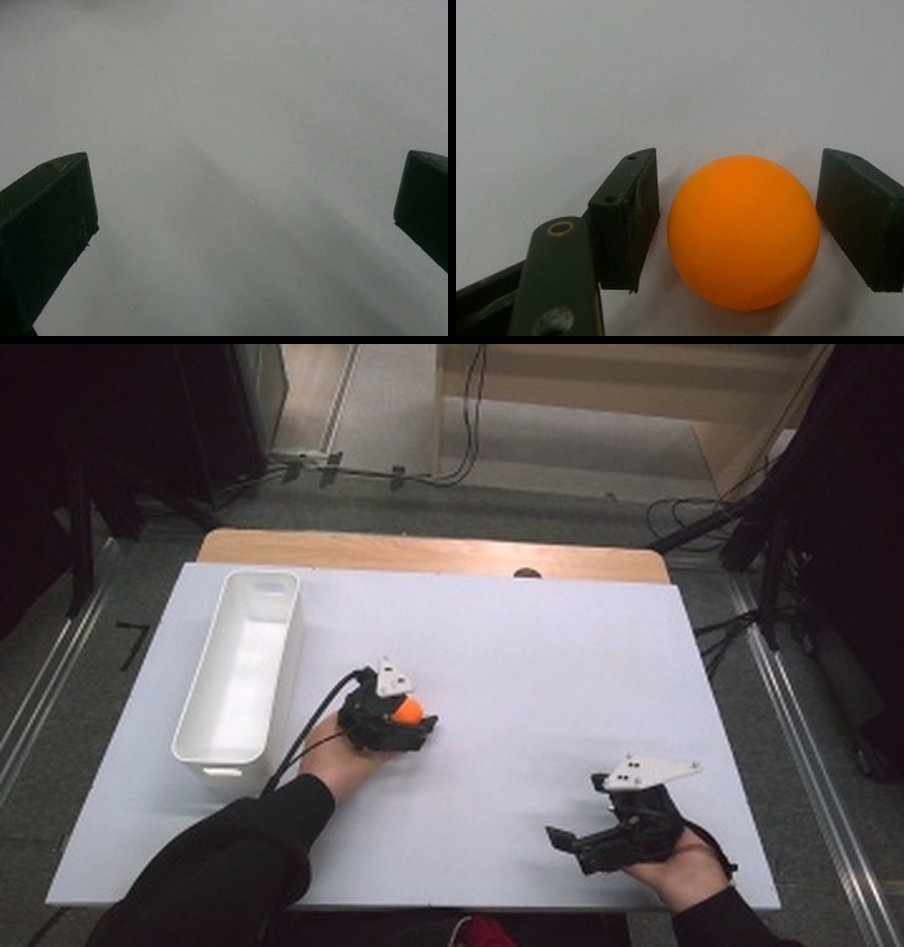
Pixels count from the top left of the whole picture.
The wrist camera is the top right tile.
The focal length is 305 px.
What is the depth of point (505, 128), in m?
0.127
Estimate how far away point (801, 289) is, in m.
0.095
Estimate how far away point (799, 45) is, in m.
0.150
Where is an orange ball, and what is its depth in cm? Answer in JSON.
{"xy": [743, 231], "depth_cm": 7.0}
